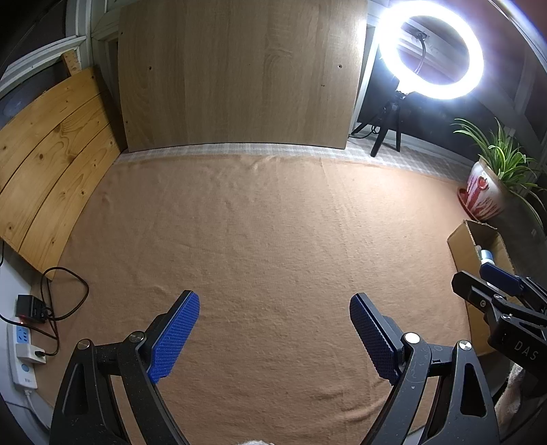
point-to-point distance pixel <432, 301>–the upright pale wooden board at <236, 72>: 59.8 centimetres
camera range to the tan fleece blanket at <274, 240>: 31.7 centimetres
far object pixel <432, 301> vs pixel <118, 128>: pixel <118, 128>
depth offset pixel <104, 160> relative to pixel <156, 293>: 14.9 centimetres
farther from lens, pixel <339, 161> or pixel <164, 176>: pixel <339, 161>
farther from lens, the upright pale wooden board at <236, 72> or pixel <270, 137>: pixel <270, 137>
